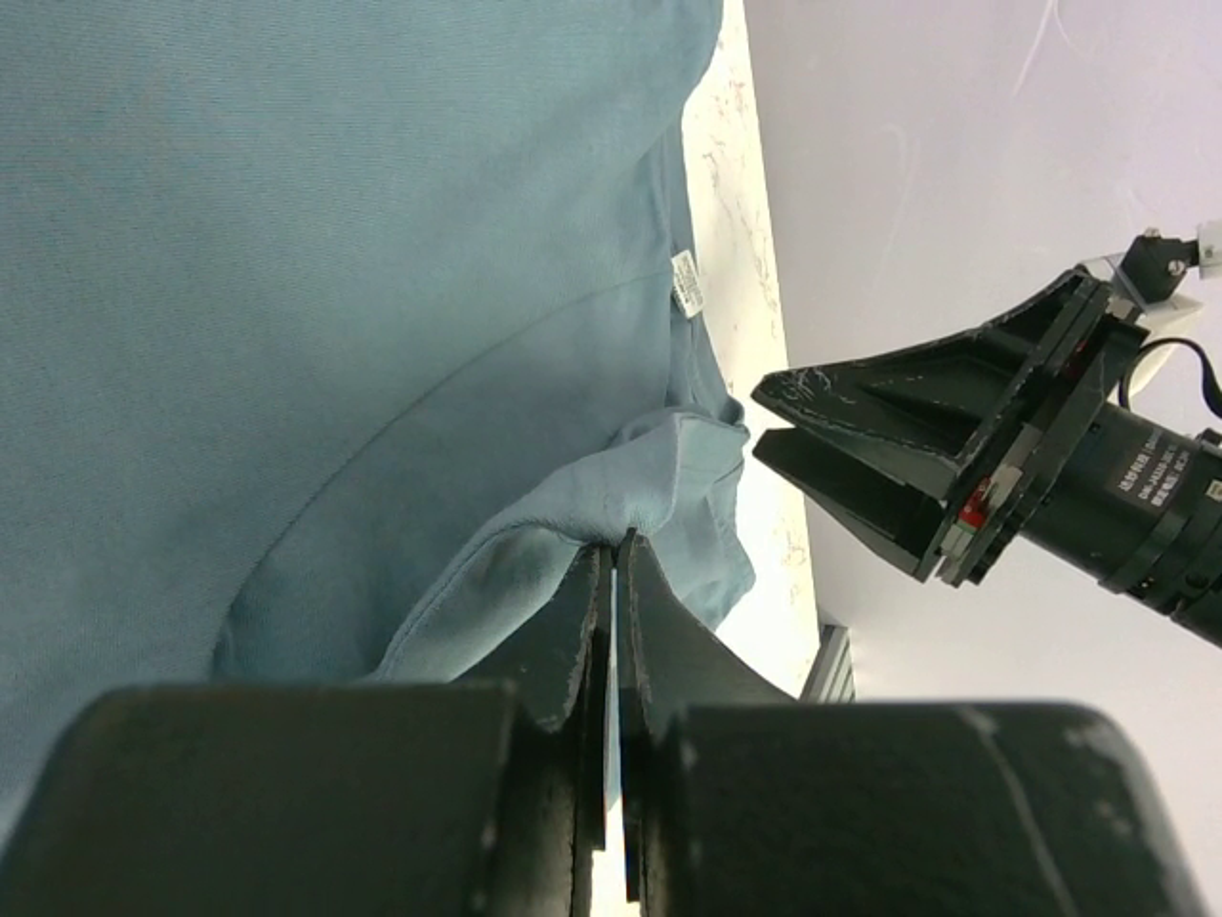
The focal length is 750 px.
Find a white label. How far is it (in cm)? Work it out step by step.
Position in the image: (690, 297)
Edge pixels: (679, 254), (692, 315)
Apparent span = sqrt((692 - 679)^2 + (315 - 254)^2) = 62 px
Physical span: about 2.5 cm
Depth = focal length * physical span / apparent span = 750 * 2.5 / 62 = 30.2 cm
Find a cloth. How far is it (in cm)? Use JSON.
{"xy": [350, 354], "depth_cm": 17.5}
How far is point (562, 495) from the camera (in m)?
0.155
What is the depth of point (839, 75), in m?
0.427
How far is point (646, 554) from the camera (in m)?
0.131
